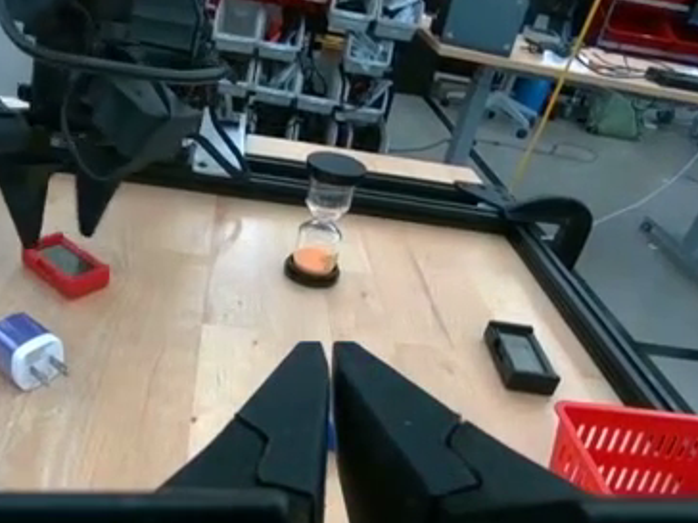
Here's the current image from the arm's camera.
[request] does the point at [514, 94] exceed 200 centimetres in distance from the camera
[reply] yes
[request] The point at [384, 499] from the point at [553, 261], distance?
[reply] approx. 56.6 centimetres
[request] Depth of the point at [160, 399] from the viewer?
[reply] approx. 35.8 centimetres
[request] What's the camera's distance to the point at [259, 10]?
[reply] approx. 211.7 centimetres
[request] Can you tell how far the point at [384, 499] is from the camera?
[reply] approx. 7.5 centimetres
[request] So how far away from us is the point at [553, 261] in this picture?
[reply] approx. 61.0 centimetres
